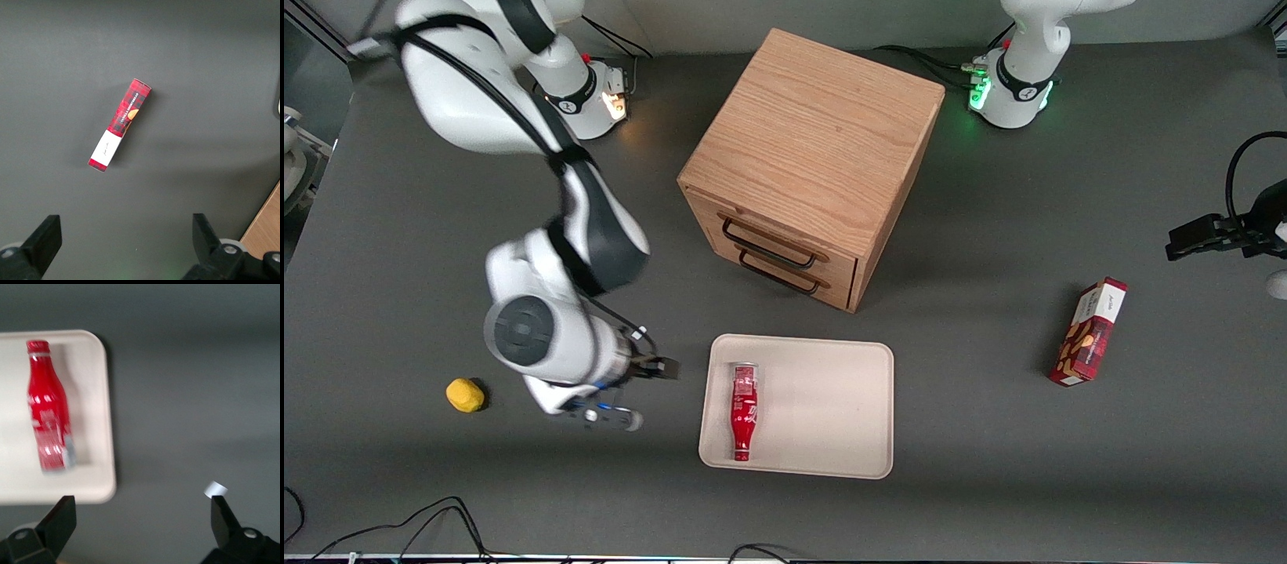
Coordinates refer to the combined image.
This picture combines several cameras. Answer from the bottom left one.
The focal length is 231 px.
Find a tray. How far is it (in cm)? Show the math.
Pixel: (101, 396)
Endpoints: (35, 332), (39, 504)
Size in pixels = √((39 − 35)² + (504 − 332)²) = 172 px
Actual size ≈ 28.4 cm
Depth = focal length × actual size / size in pixels = 231 × 28.4 / 172 = 38.1 cm
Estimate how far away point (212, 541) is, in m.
0.407
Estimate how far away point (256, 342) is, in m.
0.342
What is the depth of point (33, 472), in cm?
38.5
